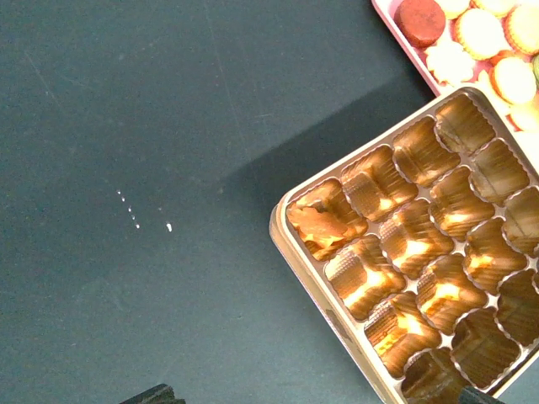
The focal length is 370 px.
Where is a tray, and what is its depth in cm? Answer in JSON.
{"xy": [453, 279], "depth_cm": 27.0}
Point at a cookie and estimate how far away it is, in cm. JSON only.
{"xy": [527, 25], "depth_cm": 33.8}
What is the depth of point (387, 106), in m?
0.307
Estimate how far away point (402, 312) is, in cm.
27.0
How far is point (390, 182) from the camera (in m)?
0.266
